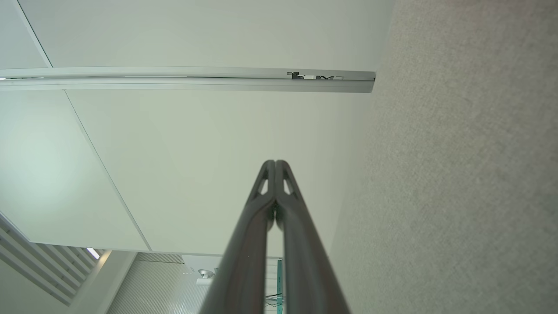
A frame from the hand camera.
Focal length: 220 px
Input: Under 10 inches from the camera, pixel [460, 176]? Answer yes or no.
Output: Yes.
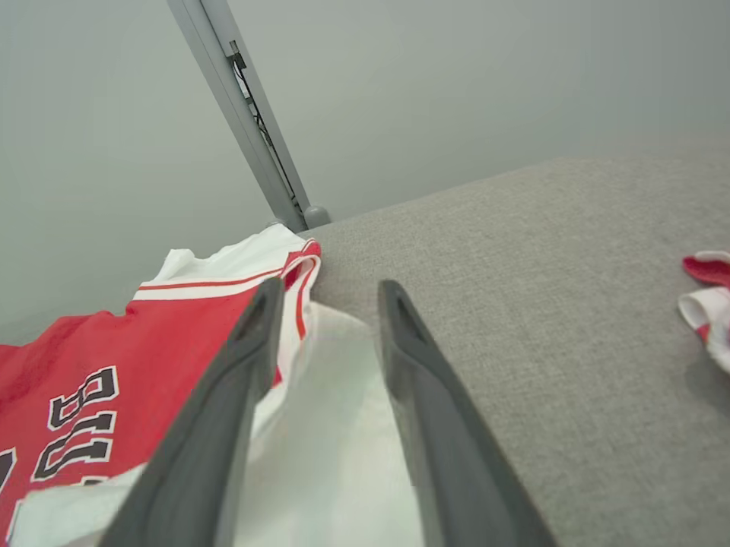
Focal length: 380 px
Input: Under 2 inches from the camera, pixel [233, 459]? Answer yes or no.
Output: No.
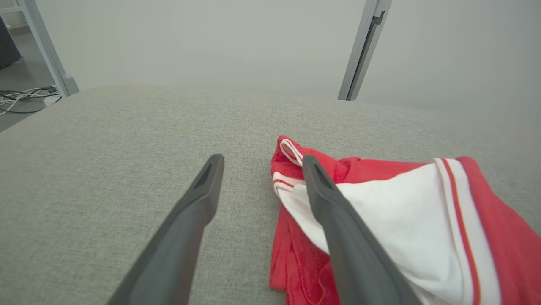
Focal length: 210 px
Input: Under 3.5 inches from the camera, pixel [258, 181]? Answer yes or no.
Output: No.
